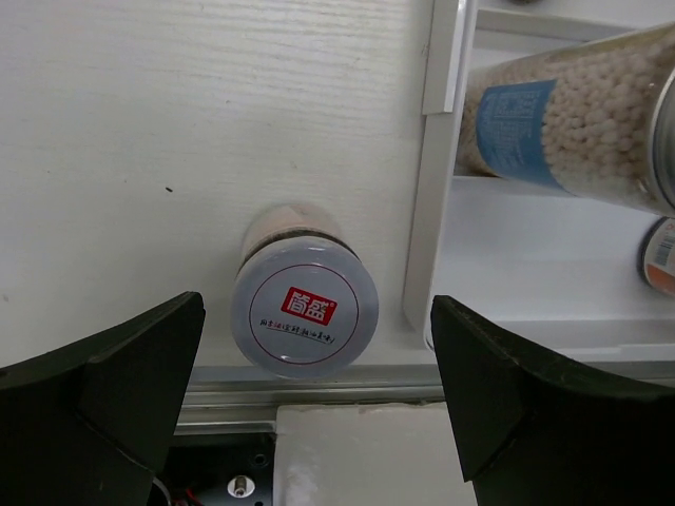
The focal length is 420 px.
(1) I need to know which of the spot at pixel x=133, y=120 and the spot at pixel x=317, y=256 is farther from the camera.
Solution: The spot at pixel x=133, y=120.
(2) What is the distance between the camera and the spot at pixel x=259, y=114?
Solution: 23 centimeters.
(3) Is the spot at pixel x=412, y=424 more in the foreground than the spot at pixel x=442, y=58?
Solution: No.
